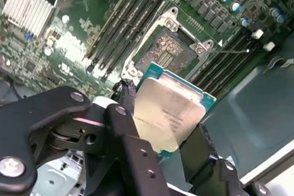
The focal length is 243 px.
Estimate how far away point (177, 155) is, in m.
0.34
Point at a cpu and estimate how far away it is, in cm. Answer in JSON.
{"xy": [169, 110], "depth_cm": 14.8}
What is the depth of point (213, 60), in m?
0.29
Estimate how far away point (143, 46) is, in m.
0.29
